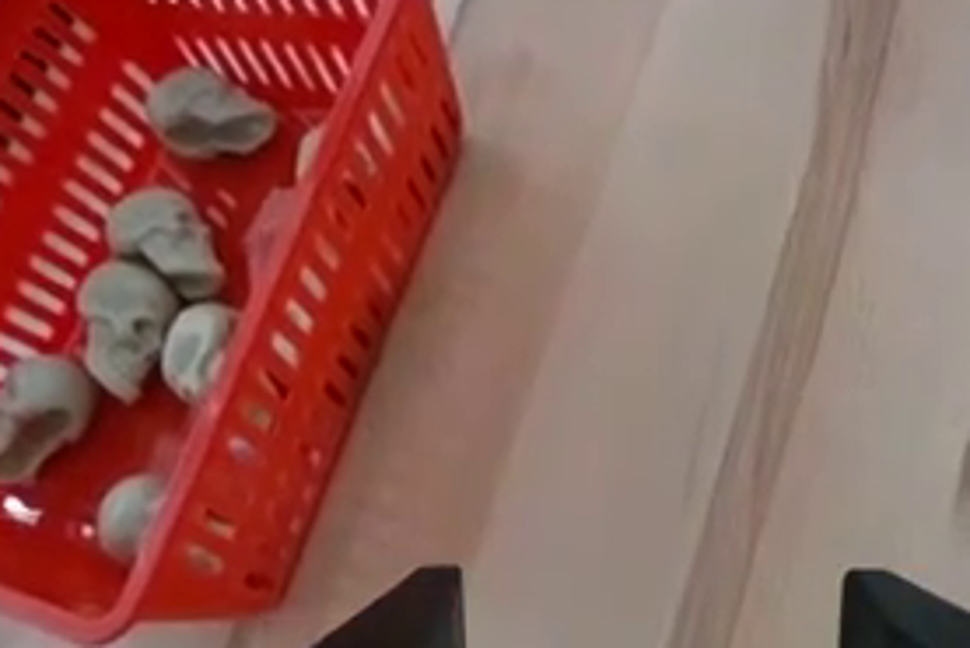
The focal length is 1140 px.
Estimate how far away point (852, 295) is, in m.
0.226
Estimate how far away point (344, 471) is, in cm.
25.0
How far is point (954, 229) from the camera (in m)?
0.224
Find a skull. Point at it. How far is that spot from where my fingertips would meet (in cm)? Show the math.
Where the fingertips would meet: at (658, 618), depth: about 11.0 cm
Skull: at (127, 302), depth: about 26.1 cm
Ahead = object depth - fingertip depth = 26.1 - 11.0 = 15.1 cm
Right of the fingertips: about -10.8 cm
Down from the fingertips: about -4.6 cm
Straight-line distance = sqrt(ahead^2 + right^2 + down^2) = sqrt(15.1^2 + (-10.8)^2 + (-4.6)^2) = 19.1 cm
